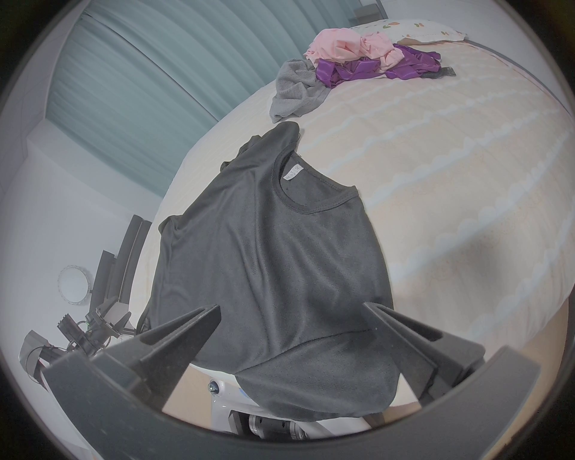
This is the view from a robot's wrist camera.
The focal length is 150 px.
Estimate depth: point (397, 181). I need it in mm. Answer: That's 141 millimetres.
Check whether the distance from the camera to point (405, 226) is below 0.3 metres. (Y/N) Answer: Y
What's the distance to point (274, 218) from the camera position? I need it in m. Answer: About 0.208 metres from the camera.
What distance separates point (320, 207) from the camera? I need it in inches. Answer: 7.1 inches, roughly.
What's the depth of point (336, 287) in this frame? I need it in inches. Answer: It's 5.3 inches away.
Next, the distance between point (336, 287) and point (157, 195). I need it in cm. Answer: roughly 289.5 centimetres
